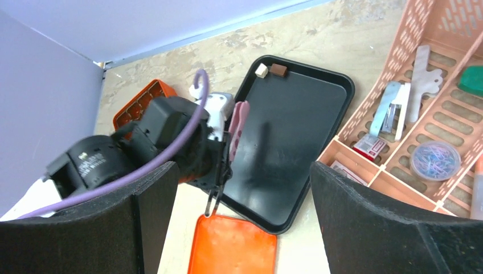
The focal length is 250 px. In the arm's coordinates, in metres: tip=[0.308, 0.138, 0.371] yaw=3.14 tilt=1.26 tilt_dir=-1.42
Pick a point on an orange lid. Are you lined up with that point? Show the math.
Orange lid: pixel (233, 248)
Spot straight below the gripper: (326, 206)
Error right in the image ≈ -0.192 m
Error up in the image ≈ -0.079 m
Image right, in the arm's axes = (cos(yaw), sin(yaw)) = (cos(3.14), sin(3.14)) = (-1.000, 0.002)
Image up, in the arm's axes = (-sin(yaw), cos(yaw)) = (-0.002, -1.000)
Move = error right · image right + error up · image up = -0.192 · (-1.000, 0.002) + (-0.079) · (-0.002, -1.000) = (0.192, 0.079) m
Goal = tip + move = (0.308, 0.138) + (0.192, 0.079) = (0.500, 0.217) m
Length of the move = √(0.192² + 0.079²) = 0.208 m
Lined up (within 0.02 m)? 0.208 ≥ 0.02, so no
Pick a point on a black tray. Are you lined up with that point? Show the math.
Black tray: pixel (299, 103)
Spot straight below the gripper: (326, 206)
Error right in the image ≈ -0.034 m
Error up in the image ≈ 0.216 m
Image right, in the arm's axes = (cos(yaw), sin(yaw)) = (cos(3.14), sin(3.14)) = (-1.000, 0.002)
Image up, in the arm's axes = (-sin(yaw), cos(yaw)) = (-0.002, -1.000)
Move = error right · image right + error up · image up = -0.034 · (-1.000, 0.002) + 0.216 · (-0.002, -1.000) = (0.034, -0.216) m
Goal = tip + move = (0.308, 0.138) + (0.034, -0.216) = (0.342, -0.078) m
Length of the move = √(0.034² + (-0.216)²) = 0.219 m
Lined up (within 0.02 m)? 0.219 ≥ 0.02, so no
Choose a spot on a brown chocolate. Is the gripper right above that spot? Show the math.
Brown chocolate: pixel (277, 68)
Spot straight below the gripper: (326, 206)
Error right in the image ≈ -0.071 m
Error up in the image ≈ 0.299 m
Image right, in the arm's axes = (cos(yaw), sin(yaw)) = (cos(3.14), sin(3.14)) = (-1.000, 0.002)
Image up, in the arm's axes = (-sin(yaw), cos(yaw)) = (-0.002, -1.000)
Move = error right · image right + error up · image up = -0.071 · (-1.000, 0.002) + 0.299 · (-0.002, -1.000) = (0.070, -0.299) m
Goal = tip + move = (0.308, 0.138) + (0.070, -0.299) = (0.378, -0.161) m
Length of the move = √(0.070² + (-0.299)²) = 0.307 m
Lined up (within 0.02 m)? 0.307 ≥ 0.02, so no
